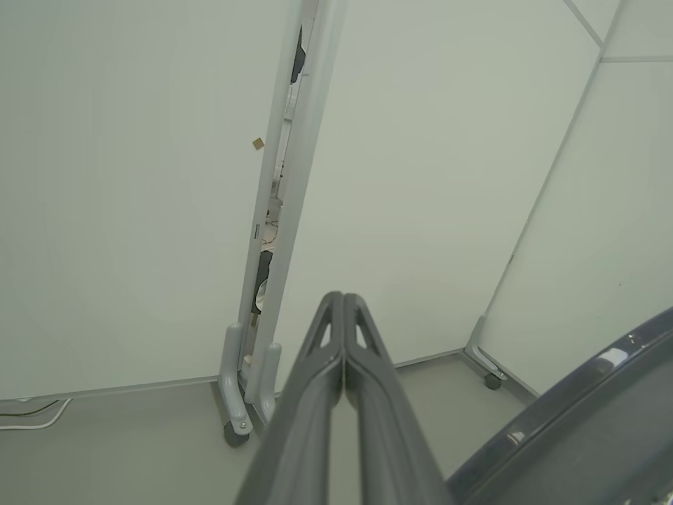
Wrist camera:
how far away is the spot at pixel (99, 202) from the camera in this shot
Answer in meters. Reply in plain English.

About 0.564 m from the camera.

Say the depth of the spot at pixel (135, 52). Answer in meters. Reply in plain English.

It's about 0.510 m away.

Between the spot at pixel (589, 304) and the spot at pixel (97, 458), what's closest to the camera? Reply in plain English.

Going with the spot at pixel (97, 458).

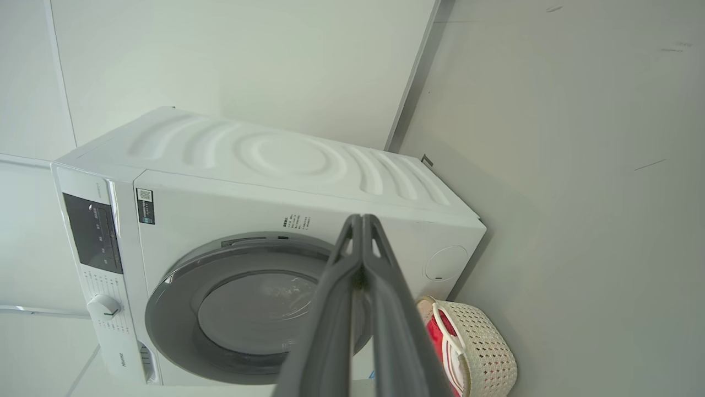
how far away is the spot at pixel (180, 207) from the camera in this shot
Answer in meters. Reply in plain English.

About 0.424 m from the camera.

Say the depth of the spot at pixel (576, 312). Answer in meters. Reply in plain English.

It's about 0.395 m away.

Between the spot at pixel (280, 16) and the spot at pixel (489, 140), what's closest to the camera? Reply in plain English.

Going with the spot at pixel (489, 140).

